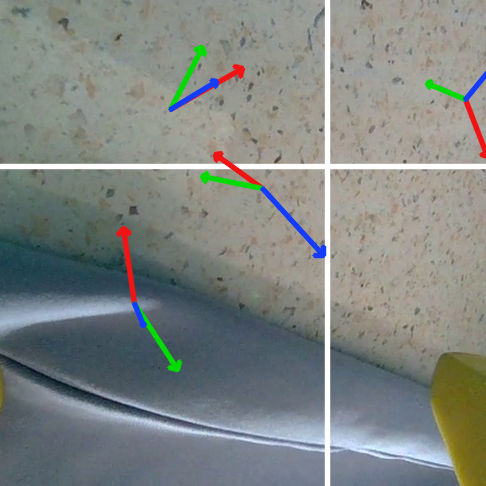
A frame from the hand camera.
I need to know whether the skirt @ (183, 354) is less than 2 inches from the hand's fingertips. yes
